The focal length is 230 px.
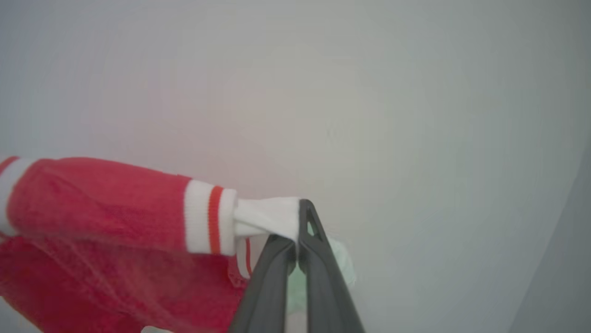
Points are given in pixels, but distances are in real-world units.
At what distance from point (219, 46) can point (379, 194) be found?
238mm

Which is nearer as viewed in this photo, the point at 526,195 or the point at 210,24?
the point at 526,195

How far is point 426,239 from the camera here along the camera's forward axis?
24.5 cm

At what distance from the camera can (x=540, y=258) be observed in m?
0.220

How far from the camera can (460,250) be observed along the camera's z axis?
0.783ft

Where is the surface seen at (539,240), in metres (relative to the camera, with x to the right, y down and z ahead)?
(0.240, 0.055, 0.215)

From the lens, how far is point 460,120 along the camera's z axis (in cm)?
23.5

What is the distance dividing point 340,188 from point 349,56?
5.72 inches

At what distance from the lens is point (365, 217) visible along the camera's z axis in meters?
0.255

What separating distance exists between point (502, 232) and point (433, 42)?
20.9 centimetres

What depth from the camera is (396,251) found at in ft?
0.849

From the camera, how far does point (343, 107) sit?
24.2 cm

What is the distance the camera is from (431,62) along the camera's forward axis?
0.794 ft

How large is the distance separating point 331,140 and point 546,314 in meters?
0.309

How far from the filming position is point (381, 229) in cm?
25.5

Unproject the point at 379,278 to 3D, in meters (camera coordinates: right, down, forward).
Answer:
(0.101, 0.114, 0.277)

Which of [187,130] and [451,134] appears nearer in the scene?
[451,134]

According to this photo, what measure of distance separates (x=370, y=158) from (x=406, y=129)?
4.7 centimetres

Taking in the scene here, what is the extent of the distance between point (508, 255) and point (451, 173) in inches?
4.33

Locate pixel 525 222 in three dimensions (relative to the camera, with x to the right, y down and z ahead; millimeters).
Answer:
(222, 36, 213)
